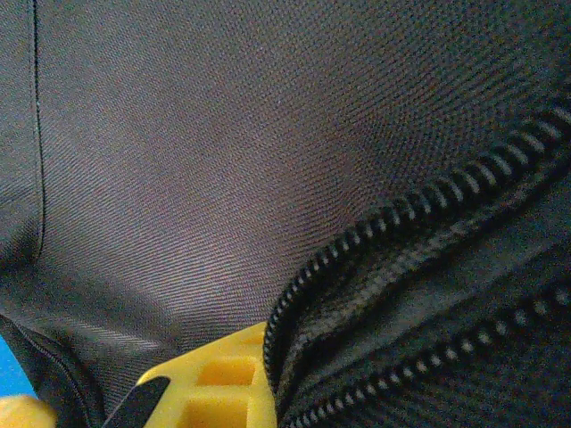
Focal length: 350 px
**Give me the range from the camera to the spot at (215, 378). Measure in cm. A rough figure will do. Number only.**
7

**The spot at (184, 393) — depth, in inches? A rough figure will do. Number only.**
2

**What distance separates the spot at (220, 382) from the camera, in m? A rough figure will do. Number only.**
0.07

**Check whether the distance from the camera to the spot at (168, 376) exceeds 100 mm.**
nope

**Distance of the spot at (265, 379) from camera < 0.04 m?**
nope

